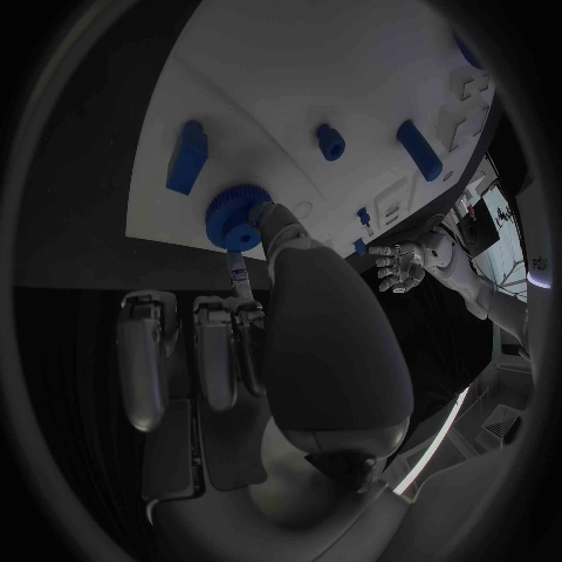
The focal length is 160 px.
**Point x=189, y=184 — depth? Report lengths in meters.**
roughly 0.063 metres

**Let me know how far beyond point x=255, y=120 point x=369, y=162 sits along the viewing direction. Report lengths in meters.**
roughly 0.040 metres

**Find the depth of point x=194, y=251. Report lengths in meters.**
roughly 0.158 metres

